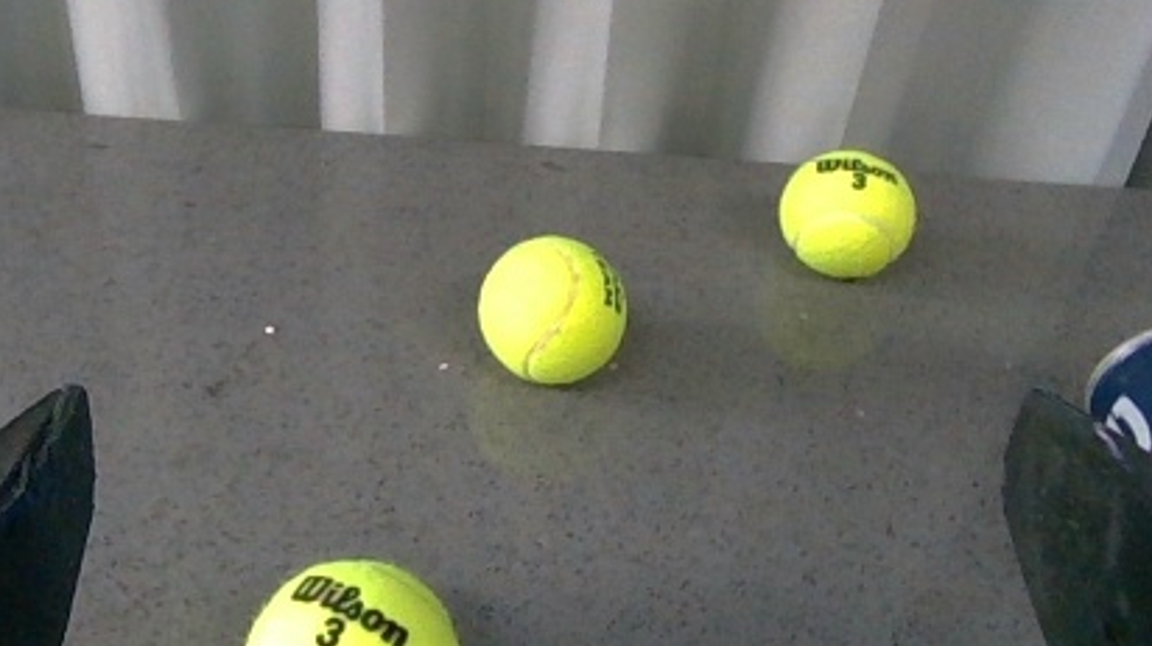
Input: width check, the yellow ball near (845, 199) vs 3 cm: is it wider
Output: Yes.
